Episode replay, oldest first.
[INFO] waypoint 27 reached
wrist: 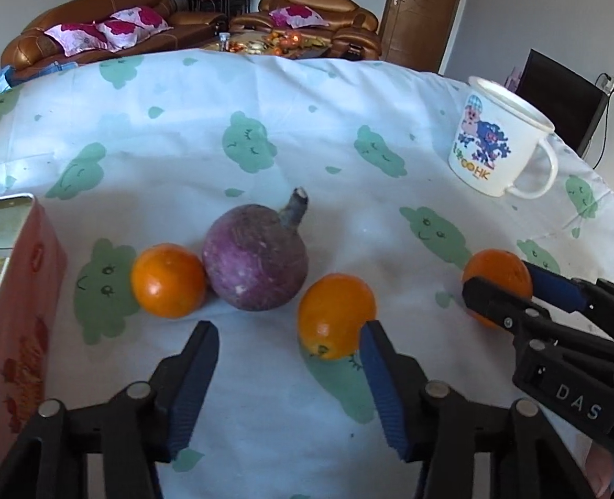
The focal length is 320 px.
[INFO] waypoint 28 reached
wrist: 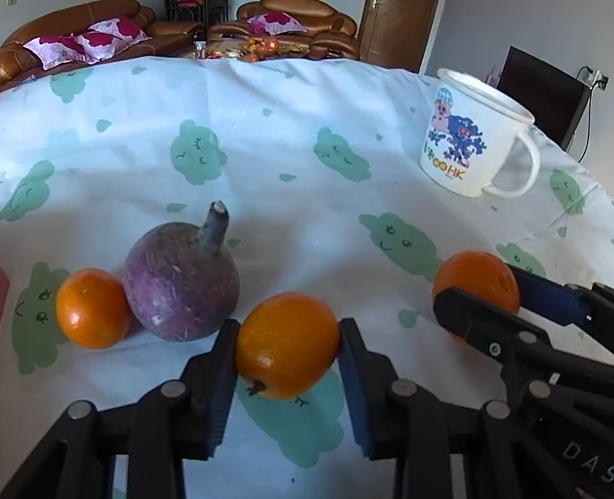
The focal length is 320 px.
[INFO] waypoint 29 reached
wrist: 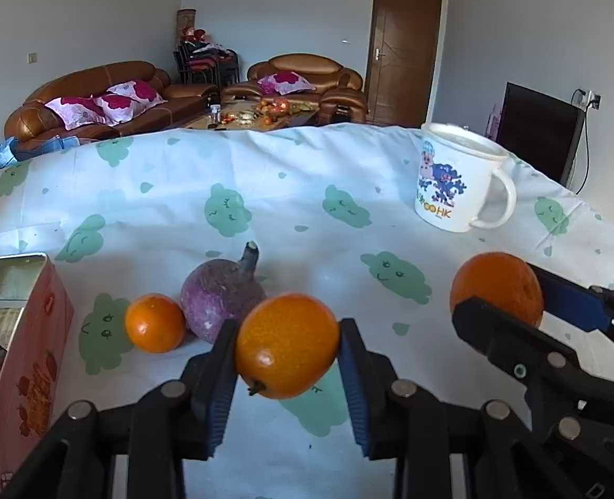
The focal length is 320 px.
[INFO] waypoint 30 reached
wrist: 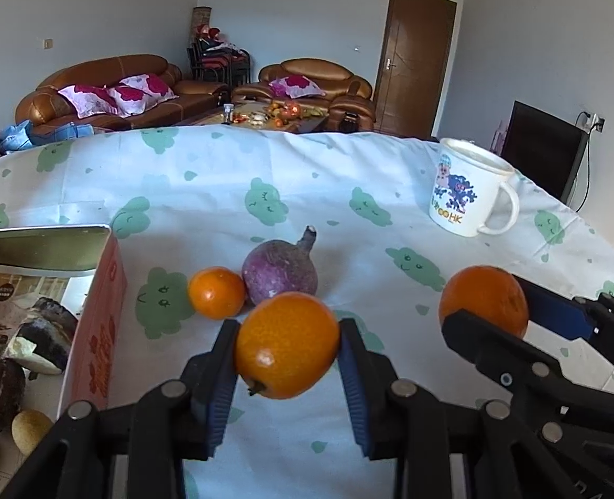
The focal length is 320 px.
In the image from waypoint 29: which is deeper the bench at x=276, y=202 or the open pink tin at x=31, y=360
bench
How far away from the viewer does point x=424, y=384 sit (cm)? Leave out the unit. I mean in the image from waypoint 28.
13.8
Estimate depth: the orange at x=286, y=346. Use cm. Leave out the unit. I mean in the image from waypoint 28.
9.7
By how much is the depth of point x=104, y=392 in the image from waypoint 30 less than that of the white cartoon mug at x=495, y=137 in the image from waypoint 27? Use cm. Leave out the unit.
10.3
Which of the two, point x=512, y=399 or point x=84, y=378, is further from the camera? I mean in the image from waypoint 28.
point x=84, y=378
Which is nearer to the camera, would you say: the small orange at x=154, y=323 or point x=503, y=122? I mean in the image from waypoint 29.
small orange at x=154, y=323
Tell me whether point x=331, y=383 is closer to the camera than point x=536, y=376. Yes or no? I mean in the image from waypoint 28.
no
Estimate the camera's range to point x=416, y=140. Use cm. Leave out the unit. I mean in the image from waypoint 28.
31.0
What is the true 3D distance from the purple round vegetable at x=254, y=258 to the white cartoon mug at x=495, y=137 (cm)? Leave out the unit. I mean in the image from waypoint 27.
24.5
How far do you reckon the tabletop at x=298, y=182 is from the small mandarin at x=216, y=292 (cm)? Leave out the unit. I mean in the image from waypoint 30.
20.6
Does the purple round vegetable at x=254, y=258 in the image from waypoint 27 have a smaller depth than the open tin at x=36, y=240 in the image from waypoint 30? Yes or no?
yes
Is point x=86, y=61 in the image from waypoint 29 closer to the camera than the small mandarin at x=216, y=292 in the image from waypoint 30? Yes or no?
no
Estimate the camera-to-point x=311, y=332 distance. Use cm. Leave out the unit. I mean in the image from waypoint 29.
10.2
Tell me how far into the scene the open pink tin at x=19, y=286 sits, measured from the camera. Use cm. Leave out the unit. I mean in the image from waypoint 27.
9.9
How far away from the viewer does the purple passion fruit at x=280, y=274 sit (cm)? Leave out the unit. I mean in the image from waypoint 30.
19.5
